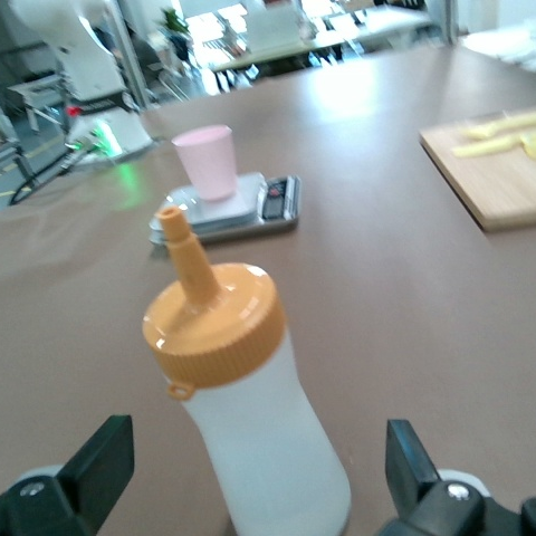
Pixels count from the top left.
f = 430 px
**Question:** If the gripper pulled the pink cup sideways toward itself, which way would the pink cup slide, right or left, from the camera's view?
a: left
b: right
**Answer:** b

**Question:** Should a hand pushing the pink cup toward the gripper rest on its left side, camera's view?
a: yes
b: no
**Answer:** a

